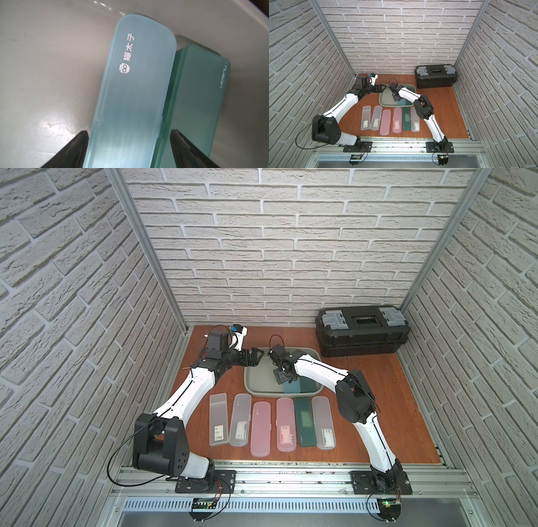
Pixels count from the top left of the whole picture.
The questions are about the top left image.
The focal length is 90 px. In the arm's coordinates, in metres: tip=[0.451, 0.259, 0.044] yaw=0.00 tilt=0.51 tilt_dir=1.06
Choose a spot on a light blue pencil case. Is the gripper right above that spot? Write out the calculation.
Light blue pencil case: at (138, 87)
Where the gripper would land: (132, 136)
Offset right in the image ~ 0.007 m
Offset up in the image ~ 0.047 m
Image right, in the arm's axes = (cos(yaw), sin(yaw)) = (cos(0.00), sin(0.00)) = (1.000, 0.000)
Image up, in the arm's axes = (-sin(yaw), cos(yaw)) = (0.000, 1.000)
Move = offset right * image right + offset up * image up = 0.007 * (1.000, 0.000) + 0.047 * (0.000, 1.000) = (0.007, 0.047) m
Goal = tip + move = (0.451, 0.259) + (0.007, 0.047) = (0.458, 0.306) m
Length of the move = sqrt(0.007**2 + 0.047**2) = 0.048 m
Lined up (within 0.02 m)? 0.048 >= 0.02, so no
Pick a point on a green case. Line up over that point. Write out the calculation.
Green case: at (196, 94)
Where the gripper would land: (132, 136)
Offset right in the image ~ 0.075 m
Offset up in the image ~ 0.039 m
Image right, in the arm's axes = (cos(yaw), sin(yaw)) = (cos(0.00), sin(0.00)) = (1.000, 0.000)
Image up, in the arm's axes = (-sin(yaw), cos(yaw)) = (0.000, 1.000)
Move = offset right * image right + offset up * image up = 0.075 * (1.000, 0.000) + 0.039 * (0.000, 1.000) = (0.075, 0.039) m
Goal = tip + move = (0.451, 0.259) + (0.075, 0.039) = (0.526, 0.298) m
Length of the move = sqrt(0.075**2 + 0.039**2) = 0.085 m
Lined up before the move (within 0.02 m)? 0.085 >= 0.02, so no
